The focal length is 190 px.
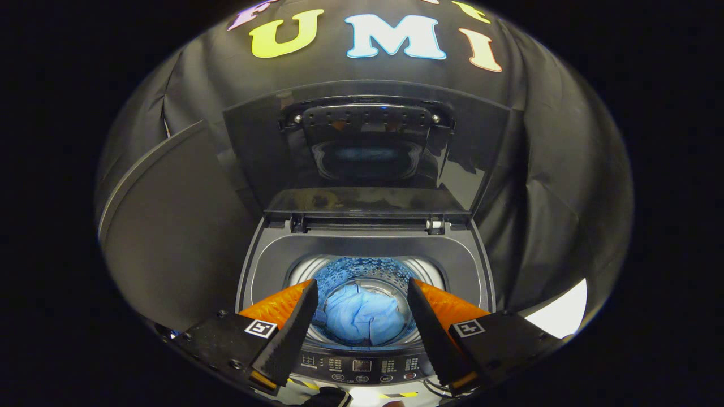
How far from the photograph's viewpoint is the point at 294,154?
0.20 metres

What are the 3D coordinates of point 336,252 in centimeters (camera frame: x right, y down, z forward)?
(-5.3, 8.1, 30.7)

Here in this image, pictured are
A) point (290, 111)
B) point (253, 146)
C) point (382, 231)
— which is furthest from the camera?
point (382, 231)

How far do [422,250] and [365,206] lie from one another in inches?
5.04

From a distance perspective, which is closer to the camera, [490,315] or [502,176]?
[490,315]

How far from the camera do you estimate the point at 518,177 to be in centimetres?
62.5

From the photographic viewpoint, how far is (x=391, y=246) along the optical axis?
0.958ft

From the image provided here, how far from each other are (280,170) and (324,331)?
27.0 cm

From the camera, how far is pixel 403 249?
29.6cm

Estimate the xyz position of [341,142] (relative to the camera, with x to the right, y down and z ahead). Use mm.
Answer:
(-28, -87, 189)

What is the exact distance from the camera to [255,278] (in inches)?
8.91

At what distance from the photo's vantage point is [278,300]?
0.10 metres

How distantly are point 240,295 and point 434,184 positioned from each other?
0.34 metres

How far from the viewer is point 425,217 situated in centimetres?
28.5

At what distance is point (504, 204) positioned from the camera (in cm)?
74.7

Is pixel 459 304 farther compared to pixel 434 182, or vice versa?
pixel 434 182

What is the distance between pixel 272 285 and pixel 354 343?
0.549 feet

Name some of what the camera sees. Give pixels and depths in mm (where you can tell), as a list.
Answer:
- washing machine [367,249]: 298 mm
- lid [367,147]: 193 mm
- control panel [362,366]
- drum [362,271]
